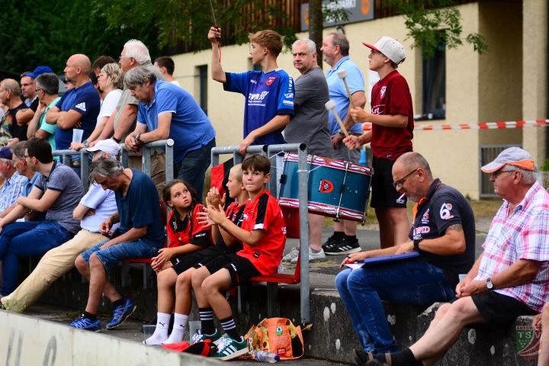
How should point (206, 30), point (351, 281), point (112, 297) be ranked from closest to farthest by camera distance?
point (351, 281) < point (112, 297) < point (206, 30)

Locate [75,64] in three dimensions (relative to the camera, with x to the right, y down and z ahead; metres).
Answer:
(-2.02, -1.20, 20.33)

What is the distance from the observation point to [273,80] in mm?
15437

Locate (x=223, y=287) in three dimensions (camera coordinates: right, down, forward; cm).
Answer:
(-34, 71, 1350)

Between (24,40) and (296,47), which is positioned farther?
(24,40)

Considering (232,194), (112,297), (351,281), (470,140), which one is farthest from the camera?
(470,140)

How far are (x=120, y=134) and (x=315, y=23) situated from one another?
907 cm

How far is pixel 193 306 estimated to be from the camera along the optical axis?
1619cm

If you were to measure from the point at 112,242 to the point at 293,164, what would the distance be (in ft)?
10.2

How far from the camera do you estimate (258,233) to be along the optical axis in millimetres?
13398

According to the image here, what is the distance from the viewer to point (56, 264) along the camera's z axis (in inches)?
694

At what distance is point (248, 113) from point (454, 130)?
23.8 metres

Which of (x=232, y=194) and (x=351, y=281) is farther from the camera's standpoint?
(x=232, y=194)

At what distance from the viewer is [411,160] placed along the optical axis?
39.8 feet

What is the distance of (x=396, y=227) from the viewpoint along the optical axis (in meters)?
14.6

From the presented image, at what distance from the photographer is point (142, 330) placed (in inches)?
639

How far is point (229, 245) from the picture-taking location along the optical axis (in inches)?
567

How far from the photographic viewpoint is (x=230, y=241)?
1433 centimetres

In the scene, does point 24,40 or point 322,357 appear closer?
point 322,357

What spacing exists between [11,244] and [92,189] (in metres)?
1.71

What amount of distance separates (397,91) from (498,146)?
2378cm

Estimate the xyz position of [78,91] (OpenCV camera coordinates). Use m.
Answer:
(-1.98, -0.92, 20.27)

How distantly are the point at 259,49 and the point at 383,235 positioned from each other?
183 centimetres
